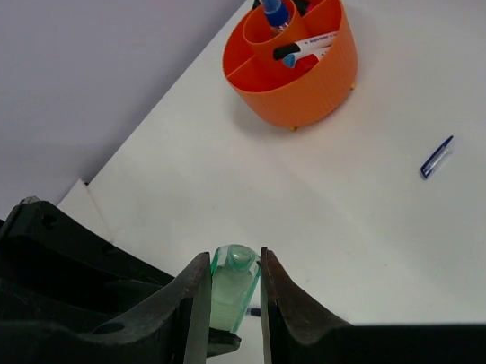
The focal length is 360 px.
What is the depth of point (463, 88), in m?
0.36
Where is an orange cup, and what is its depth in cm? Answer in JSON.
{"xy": [314, 82], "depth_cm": 36.7}
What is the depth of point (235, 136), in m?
0.50
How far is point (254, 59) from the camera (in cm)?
40.1
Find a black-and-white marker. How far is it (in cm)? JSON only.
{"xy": [305, 43], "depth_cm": 36.9}
